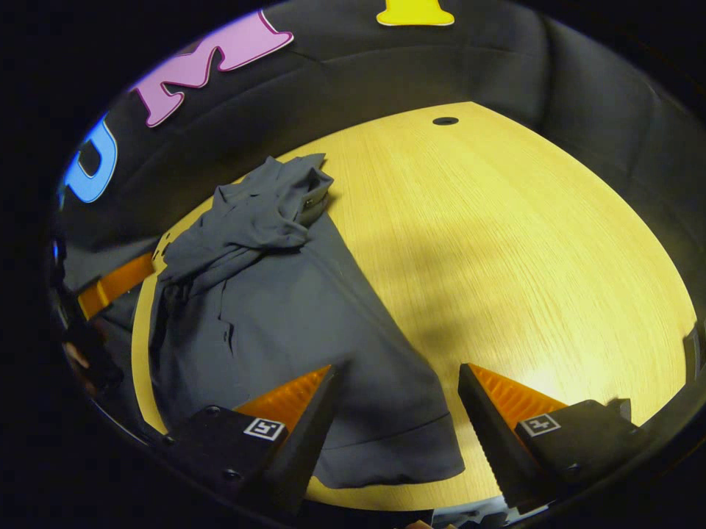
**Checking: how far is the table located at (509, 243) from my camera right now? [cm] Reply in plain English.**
By my estimate, the table located at (509, 243) is 18.8 centimetres from the camera.

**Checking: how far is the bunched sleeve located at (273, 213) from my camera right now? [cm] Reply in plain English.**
By my estimate, the bunched sleeve located at (273, 213) is 27.7 centimetres from the camera.

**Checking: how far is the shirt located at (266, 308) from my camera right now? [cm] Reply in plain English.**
By my estimate, the shirt located at (266, 308) is 25.2 centimetres from the camera.

